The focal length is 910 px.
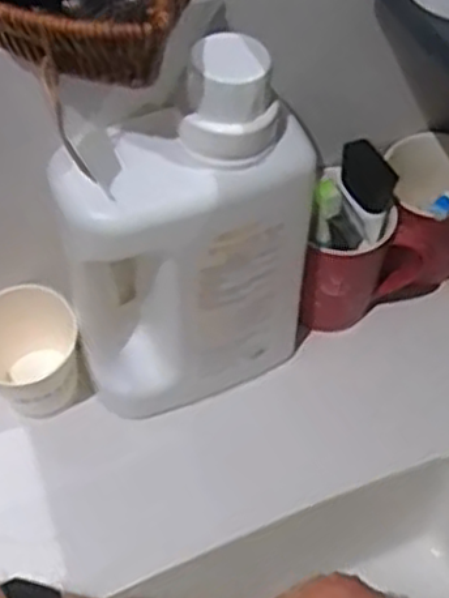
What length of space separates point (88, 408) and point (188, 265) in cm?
19.6

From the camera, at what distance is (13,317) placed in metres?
0.654

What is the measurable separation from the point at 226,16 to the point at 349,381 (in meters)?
0.307

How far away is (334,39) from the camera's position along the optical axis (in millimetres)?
567

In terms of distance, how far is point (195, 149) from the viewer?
518 millimetres

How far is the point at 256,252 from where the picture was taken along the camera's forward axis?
1.859 ft

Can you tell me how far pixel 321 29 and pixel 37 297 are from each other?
27.0cm

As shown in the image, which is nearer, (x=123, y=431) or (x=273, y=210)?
(x=273, y=210)

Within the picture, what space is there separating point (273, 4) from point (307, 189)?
11.4cm

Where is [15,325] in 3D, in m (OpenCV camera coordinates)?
(-0.149, 0.018, 0.660)

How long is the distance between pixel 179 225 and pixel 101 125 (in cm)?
8.6

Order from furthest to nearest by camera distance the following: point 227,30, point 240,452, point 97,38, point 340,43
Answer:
point 240,452
point 340,43
point 227,30
point 97,38

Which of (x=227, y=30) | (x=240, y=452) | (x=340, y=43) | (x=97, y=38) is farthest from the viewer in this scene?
(x=240, y=452)

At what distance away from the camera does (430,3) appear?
46.5 cm

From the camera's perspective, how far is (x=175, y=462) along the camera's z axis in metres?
0.669

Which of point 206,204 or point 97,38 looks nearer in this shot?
point 97,38

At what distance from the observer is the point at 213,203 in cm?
52.0

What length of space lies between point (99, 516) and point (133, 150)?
26.6 centimetres

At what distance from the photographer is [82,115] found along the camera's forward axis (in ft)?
1.794

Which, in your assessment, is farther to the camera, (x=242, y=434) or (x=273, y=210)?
(x=242, y=434)

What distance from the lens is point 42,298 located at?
0.647m

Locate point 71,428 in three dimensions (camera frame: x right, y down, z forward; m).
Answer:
(-0.113, 0.095, 0.691)

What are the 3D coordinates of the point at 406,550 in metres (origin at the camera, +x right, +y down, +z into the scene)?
(0.137, 0.188, 0.695)
